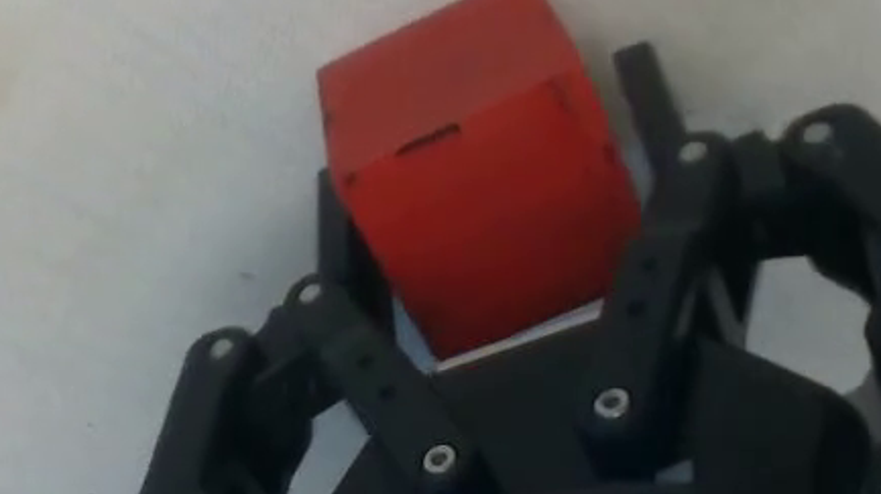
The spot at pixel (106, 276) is 0 centimetres above the tabletop.
